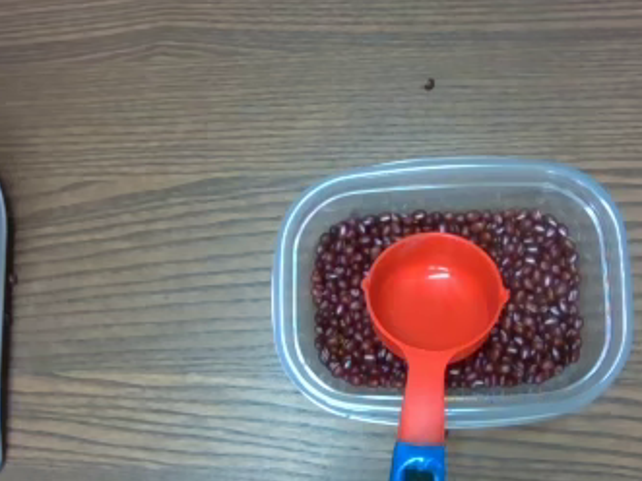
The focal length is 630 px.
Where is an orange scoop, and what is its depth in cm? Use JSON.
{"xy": [433, 286], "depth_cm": 31.4}
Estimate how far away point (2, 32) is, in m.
0.414
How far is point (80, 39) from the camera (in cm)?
40.6
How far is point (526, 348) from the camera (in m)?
0.317
